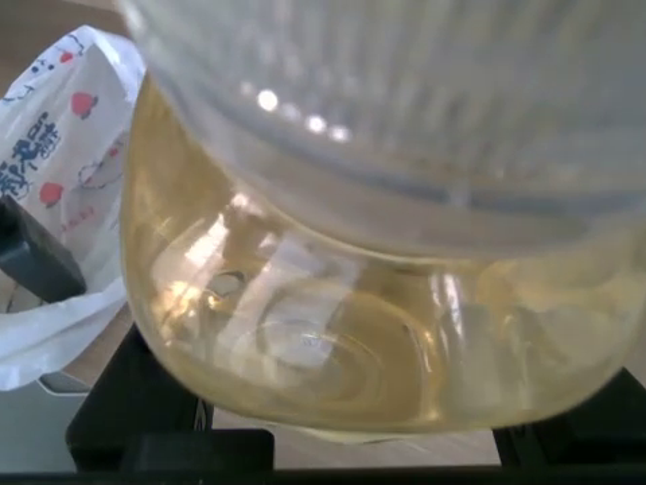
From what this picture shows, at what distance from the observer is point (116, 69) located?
44.9cm

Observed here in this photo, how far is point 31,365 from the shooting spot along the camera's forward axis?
1.155 ft

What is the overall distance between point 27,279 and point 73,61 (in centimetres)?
22.3

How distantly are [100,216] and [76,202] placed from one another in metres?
0.034

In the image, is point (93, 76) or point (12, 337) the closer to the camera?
point (12, 337)

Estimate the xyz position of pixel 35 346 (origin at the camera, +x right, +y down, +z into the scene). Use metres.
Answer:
(-0.240, 0.087, 0.352)

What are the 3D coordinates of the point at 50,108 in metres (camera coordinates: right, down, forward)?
(-0.272, -0.134, 0.421)

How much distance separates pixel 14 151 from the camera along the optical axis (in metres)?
0.392

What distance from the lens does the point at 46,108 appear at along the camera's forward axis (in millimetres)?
416

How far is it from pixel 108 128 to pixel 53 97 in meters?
0.070

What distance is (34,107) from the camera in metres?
0.403

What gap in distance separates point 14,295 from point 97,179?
0.486 ft

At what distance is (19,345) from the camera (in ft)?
1.134

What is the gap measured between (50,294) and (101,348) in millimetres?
67

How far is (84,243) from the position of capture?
1.428ft

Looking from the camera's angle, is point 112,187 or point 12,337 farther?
point 112,187

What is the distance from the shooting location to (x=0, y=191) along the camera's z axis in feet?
1.283

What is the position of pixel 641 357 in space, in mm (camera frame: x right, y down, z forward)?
(264, 96, 381)

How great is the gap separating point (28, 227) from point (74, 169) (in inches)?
5.49

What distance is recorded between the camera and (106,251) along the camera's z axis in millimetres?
427
